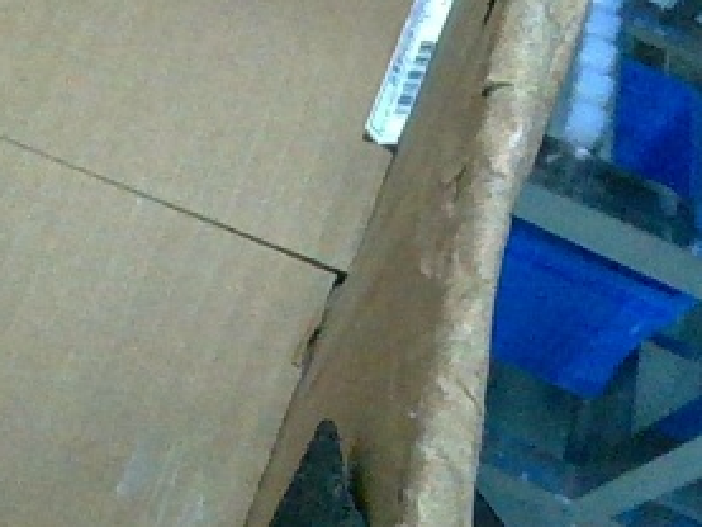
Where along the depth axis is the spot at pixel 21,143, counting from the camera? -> 26.1 centimeters
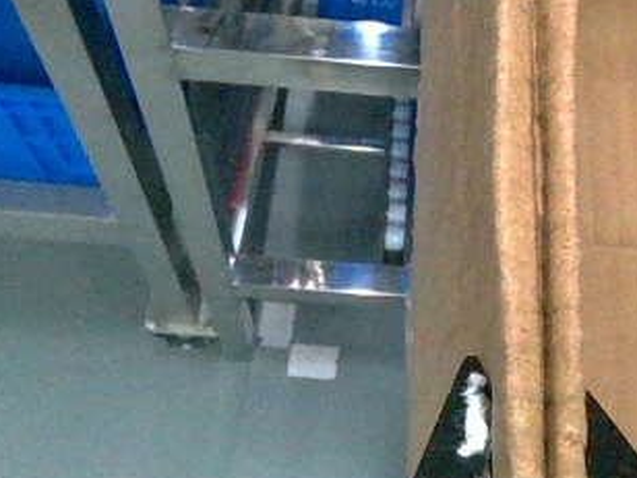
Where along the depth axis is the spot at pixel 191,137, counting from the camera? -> 65.9 centimeters
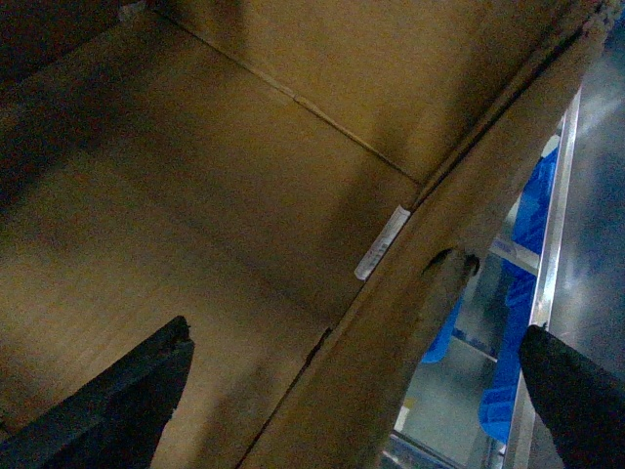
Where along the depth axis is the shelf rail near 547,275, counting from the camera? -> 39.8 centimeters
